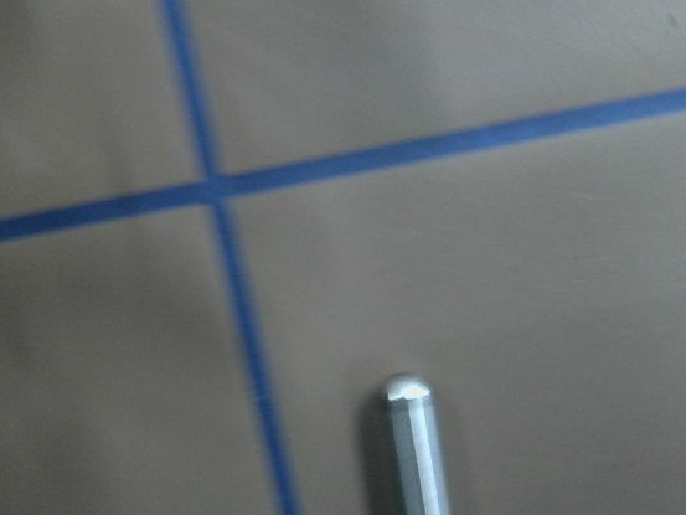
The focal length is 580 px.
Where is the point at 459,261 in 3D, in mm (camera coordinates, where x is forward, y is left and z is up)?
(288, -58, -2)

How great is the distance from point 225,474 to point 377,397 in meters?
0.089

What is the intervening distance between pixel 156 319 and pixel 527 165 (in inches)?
7.92

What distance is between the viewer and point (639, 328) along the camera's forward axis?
0.936ft

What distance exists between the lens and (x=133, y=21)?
0.289 meters

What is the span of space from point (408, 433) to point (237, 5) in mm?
229

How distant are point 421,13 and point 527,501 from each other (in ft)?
0.819

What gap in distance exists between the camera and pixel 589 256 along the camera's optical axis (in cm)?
28.5

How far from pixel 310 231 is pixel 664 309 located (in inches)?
7.12

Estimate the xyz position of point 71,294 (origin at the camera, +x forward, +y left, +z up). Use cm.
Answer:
(29.6, 13.8, -1.9)

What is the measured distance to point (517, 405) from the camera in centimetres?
28.8

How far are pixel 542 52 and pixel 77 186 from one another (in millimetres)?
239

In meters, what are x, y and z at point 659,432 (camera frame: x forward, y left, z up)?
(0.286, -0.160, -0.088)

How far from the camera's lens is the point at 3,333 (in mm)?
298

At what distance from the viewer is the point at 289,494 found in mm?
294

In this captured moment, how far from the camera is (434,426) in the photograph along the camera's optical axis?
28.9 cm

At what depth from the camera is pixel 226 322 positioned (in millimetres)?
293

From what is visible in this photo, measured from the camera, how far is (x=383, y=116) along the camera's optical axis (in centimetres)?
28.7
